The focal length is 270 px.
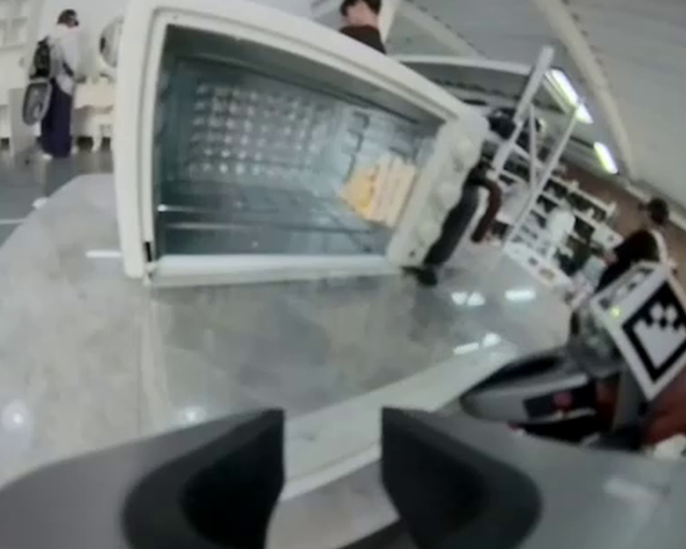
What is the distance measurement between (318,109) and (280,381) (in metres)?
0.441

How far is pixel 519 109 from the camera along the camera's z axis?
1.167m

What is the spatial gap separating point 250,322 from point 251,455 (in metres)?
0.199

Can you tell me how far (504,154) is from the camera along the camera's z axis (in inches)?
50.83

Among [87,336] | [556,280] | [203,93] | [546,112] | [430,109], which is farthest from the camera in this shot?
[556,280]

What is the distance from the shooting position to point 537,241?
13.645 feet

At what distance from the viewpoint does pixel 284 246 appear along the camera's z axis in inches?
14.28

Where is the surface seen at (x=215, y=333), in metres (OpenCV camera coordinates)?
(-0.118, 0.055, 0.233)

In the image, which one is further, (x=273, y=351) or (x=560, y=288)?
(x=560, y=288)

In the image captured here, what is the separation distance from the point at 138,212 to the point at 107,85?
3.576 m

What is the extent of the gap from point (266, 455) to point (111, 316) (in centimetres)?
22.5

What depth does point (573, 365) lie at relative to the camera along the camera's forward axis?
0.565 feet

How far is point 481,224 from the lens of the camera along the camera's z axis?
445mm

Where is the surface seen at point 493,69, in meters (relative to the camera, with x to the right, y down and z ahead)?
(0.897, -1.199, 1.264)

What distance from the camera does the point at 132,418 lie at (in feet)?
0.481

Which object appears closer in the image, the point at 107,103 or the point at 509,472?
the point at 509,472

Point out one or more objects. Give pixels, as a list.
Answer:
- handle (336, 437)

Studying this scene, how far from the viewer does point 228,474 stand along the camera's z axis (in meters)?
0.059
